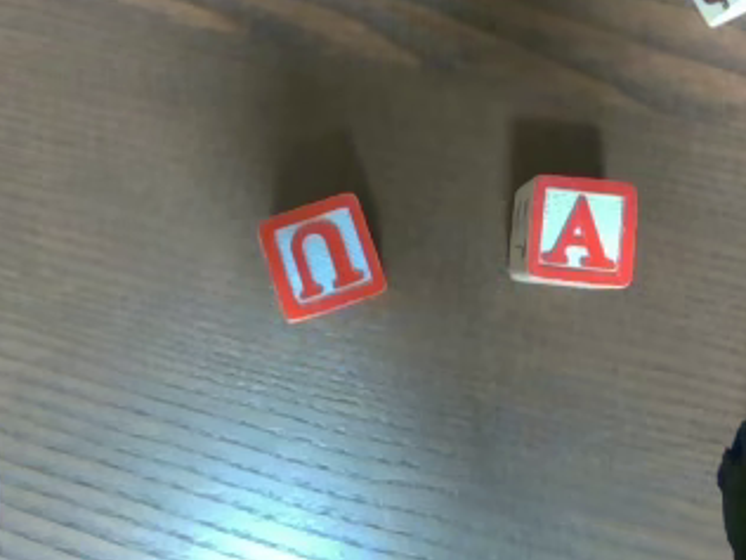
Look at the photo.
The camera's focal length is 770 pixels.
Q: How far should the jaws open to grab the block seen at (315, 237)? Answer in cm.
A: about 3.0 cm
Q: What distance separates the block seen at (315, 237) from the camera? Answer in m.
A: about 0.218 m
